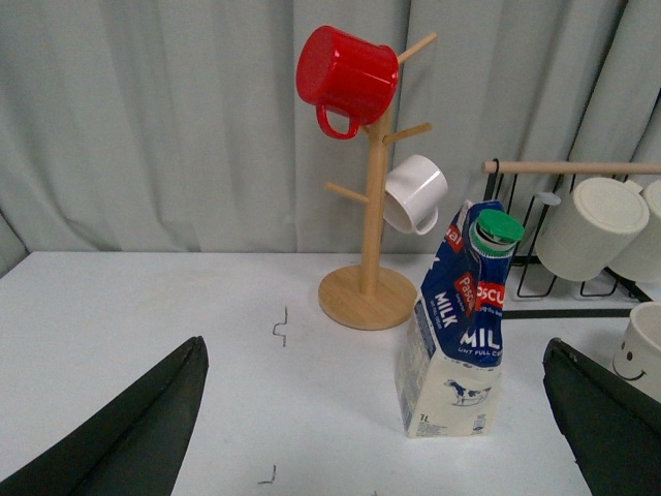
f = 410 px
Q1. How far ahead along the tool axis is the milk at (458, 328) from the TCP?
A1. About 16.1 cm.

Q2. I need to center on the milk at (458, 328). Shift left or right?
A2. Right.

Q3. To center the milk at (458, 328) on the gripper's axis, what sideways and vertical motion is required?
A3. 8.6 cm right, then 13.1 cm down.

